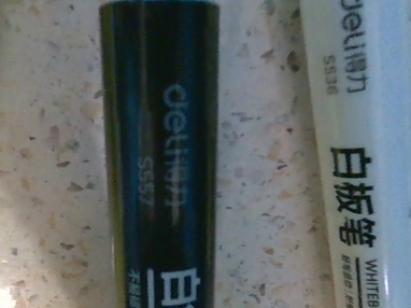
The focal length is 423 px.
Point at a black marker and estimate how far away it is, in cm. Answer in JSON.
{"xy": [159, 158], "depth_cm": 5.1}
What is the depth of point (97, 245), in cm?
8.3
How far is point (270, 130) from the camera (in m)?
0.078
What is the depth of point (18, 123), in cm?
7.2
